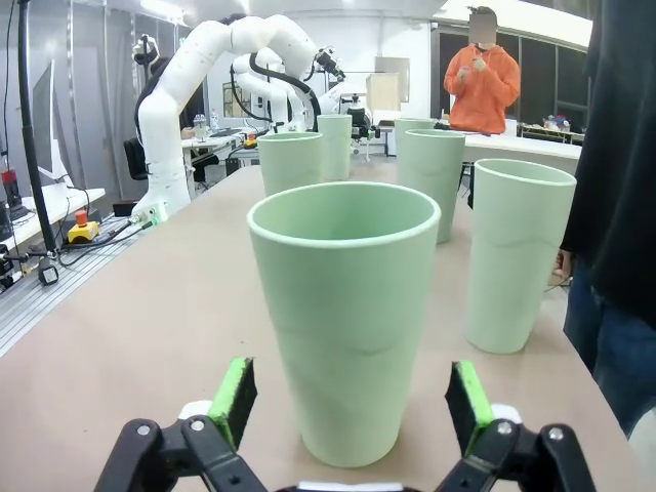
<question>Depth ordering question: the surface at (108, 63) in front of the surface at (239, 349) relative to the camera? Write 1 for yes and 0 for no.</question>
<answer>0</answer>
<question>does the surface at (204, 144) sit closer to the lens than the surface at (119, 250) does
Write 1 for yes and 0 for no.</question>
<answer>0</answer>
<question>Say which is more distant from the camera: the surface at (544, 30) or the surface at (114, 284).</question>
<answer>That's the surface at (544, 30).</answer>
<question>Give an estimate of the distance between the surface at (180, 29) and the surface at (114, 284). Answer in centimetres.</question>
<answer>It comes to 588 cm.</answer>
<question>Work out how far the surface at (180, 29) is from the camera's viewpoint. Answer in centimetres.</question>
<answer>Depth: 463 cm.</answer>
